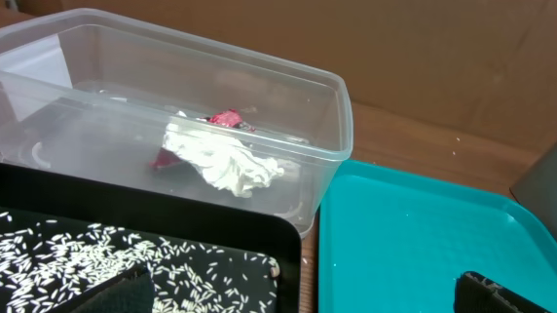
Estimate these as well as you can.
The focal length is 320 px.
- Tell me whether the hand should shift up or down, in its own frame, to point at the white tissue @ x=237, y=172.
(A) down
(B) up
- (A)
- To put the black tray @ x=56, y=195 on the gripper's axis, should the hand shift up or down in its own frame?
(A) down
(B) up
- (A)
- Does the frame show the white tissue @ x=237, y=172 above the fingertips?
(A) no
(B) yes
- (B)
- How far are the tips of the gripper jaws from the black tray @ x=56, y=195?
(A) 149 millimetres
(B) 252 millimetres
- (B)
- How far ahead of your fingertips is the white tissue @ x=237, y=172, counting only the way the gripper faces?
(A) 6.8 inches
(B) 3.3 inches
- (A)
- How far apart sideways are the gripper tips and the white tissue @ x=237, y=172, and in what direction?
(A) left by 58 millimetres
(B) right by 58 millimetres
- (A)
